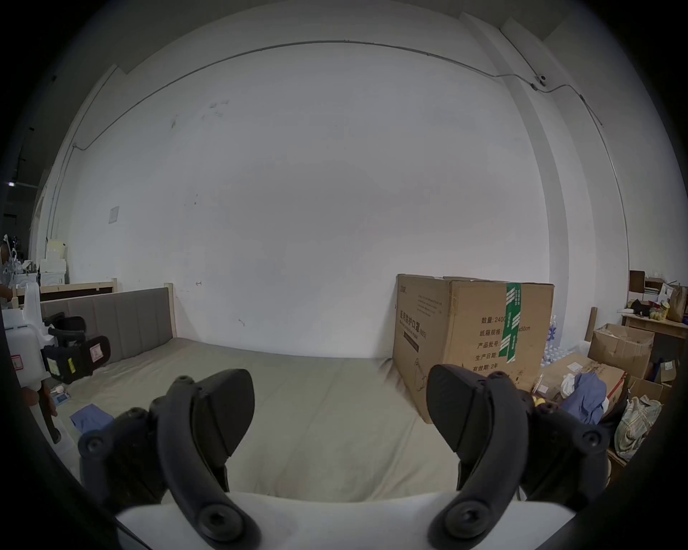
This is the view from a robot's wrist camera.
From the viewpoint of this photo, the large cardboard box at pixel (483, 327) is 21 inches away.
